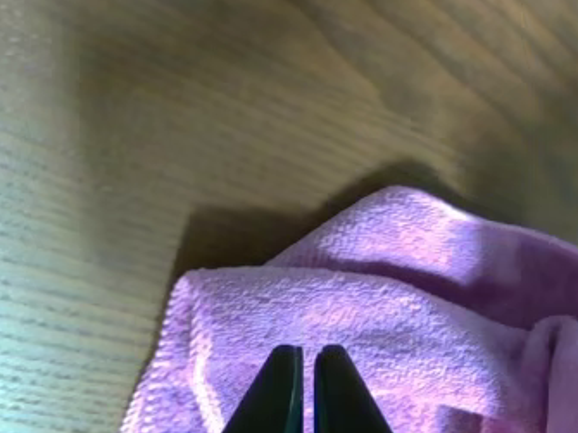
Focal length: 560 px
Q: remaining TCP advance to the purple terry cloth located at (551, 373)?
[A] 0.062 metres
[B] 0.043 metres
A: A
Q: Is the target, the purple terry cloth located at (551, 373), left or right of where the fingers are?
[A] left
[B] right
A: B
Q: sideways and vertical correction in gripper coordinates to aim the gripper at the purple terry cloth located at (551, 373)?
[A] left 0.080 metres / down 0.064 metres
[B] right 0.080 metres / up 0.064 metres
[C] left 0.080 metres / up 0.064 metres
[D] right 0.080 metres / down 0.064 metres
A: D
